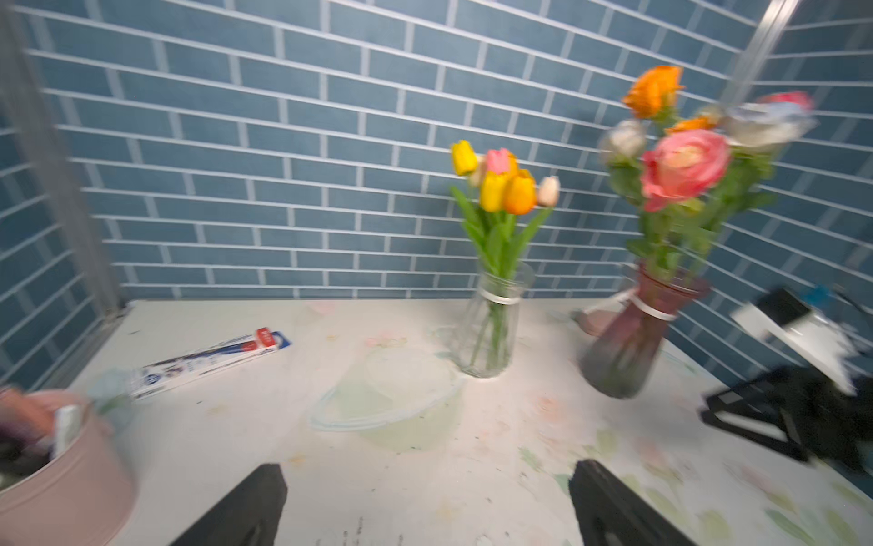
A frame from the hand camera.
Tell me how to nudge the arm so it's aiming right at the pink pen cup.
Jog 11.2 inches left and 6.3 inches down.
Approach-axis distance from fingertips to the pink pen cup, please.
3.2 inches from the fingertips.
